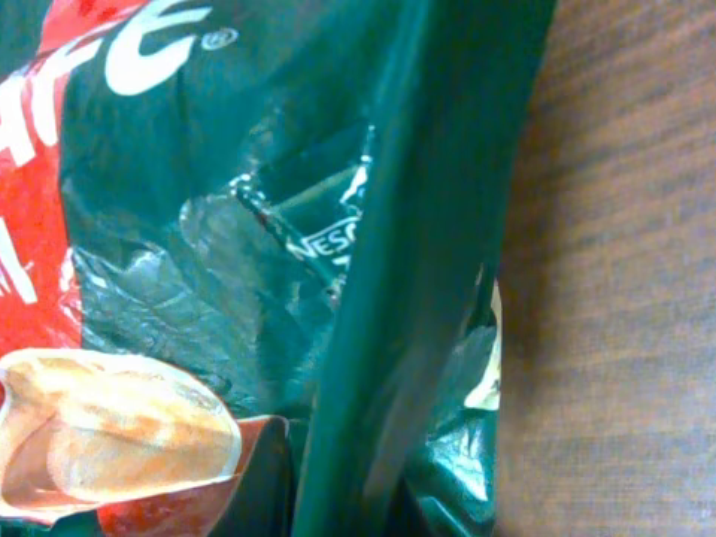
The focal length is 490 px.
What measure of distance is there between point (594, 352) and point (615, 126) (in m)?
0.041

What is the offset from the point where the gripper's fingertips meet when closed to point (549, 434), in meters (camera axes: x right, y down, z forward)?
(0.045, 0.000, 0.007)

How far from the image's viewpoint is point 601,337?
9.3cm

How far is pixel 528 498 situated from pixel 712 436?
0.038 m

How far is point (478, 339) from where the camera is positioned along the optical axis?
3.74 inches

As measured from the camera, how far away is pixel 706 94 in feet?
0.255

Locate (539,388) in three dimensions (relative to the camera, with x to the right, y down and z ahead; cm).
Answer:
(3.7, 2.4, 10.1)

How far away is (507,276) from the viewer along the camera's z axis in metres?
0.098

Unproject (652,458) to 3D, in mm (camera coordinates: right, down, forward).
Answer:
(55, 36, 94)

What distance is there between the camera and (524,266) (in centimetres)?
9.6

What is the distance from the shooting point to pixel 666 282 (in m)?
0.086

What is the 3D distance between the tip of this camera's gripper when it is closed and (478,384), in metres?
0.032

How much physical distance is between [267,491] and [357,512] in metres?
0.012

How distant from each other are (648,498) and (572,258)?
1.93 inches

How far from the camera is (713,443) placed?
8.9 centimetres

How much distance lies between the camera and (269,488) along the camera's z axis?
63 millimetres

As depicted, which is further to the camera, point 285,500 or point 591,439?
point 591,439

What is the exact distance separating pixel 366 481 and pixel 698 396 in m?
0.062

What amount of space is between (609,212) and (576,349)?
0.088ft

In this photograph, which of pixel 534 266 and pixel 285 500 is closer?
pixel 285 500

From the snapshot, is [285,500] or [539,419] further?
[539,419]

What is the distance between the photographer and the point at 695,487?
0.301 feet

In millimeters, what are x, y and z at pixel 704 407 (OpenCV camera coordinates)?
(61, 24, 88)
